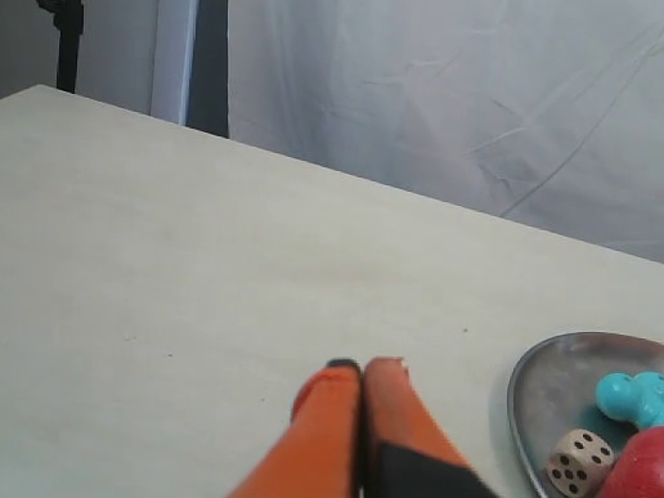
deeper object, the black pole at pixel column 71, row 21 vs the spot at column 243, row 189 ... the black pole at pixel column 71, row 21
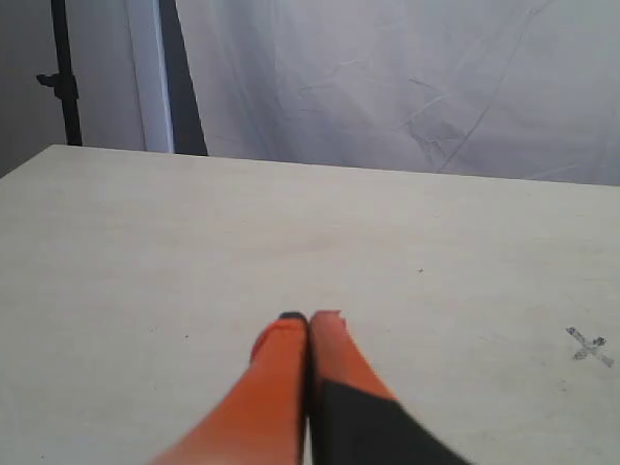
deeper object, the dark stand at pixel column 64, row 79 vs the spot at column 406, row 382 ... the dark stand at pixel column 64, row 79
